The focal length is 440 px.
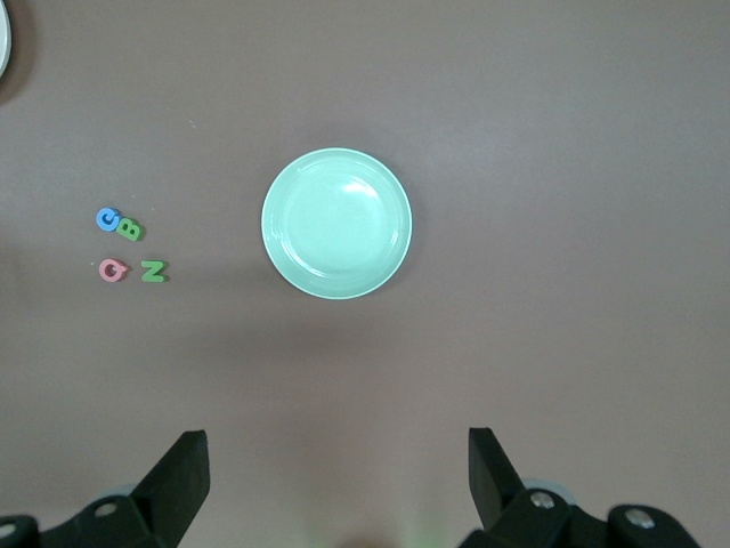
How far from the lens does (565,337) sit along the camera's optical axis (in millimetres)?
620

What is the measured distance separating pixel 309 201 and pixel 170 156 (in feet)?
0.656

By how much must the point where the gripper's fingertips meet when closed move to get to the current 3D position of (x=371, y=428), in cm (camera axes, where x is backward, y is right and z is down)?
(-49.0, 1.6, 16.7)

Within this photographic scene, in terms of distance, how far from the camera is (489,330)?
622mm

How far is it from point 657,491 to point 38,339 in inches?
37.49

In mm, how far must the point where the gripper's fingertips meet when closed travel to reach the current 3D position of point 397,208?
456

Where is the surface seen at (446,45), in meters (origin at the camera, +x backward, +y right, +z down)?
(-0.562, 0.101, -0.296)

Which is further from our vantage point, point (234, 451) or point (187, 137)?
point (234, 451)

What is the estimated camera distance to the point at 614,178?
0.581m

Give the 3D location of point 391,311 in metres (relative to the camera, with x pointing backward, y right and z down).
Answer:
(-0.623, 0.034, 0.050)

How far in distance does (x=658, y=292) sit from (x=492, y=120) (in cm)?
33.1

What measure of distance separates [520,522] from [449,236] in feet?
1.718

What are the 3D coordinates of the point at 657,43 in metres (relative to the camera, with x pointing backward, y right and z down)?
(-0.552, 0.366, -0.293)

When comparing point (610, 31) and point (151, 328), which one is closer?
point (610, 31)

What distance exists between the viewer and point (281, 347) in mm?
638

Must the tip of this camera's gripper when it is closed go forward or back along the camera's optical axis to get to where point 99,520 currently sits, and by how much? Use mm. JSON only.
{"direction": "back", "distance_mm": 65}

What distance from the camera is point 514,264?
1.986 feet

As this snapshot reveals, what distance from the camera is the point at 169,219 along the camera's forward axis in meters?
0.613

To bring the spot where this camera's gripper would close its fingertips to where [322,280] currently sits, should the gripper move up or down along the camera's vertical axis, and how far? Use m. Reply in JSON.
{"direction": "up", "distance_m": 0.054}

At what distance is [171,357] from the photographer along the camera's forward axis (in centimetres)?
64.8

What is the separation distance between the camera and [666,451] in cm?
64.2

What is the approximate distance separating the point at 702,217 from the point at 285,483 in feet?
2.307

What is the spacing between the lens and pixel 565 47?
0.557 meters

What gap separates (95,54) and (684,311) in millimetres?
873
